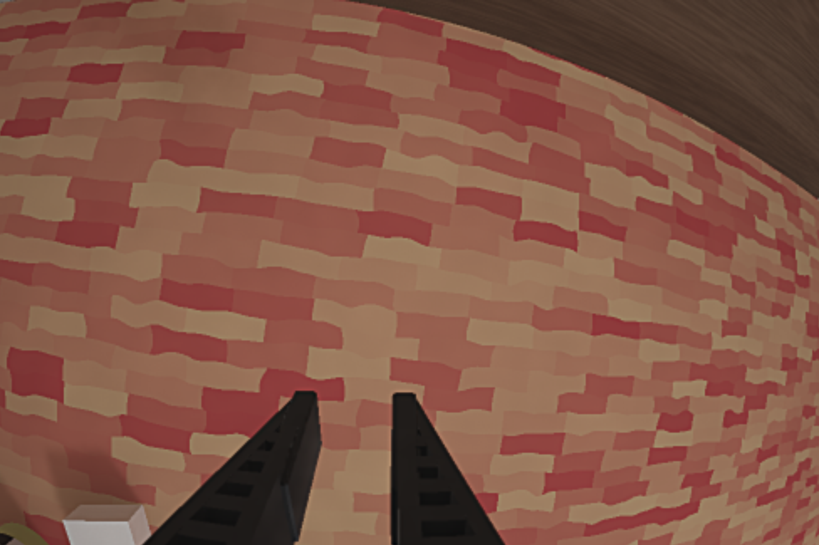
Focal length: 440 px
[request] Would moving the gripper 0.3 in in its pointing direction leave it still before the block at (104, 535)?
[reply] Yes.
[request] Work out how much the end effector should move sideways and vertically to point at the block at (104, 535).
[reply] Move 4.9 in left and 3.4 in down.
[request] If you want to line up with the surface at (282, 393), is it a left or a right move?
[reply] Easy: left.
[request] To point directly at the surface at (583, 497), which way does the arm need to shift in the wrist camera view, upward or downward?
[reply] Should be down.
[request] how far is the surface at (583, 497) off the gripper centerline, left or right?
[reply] Around 4.5 in right.
